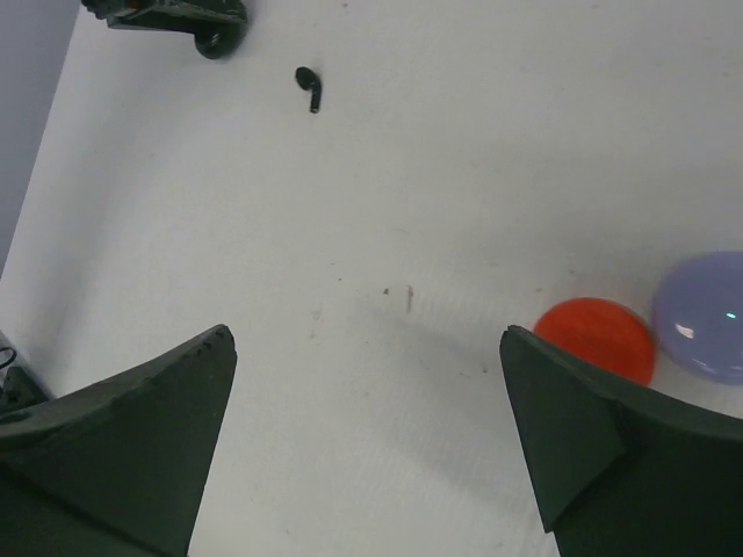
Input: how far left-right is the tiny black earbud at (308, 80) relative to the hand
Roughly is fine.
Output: 4 cm left.
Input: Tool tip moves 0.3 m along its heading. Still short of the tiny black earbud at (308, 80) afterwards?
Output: No.
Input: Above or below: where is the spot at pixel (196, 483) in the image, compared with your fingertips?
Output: Below.
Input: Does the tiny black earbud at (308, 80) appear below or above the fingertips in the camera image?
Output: Above.
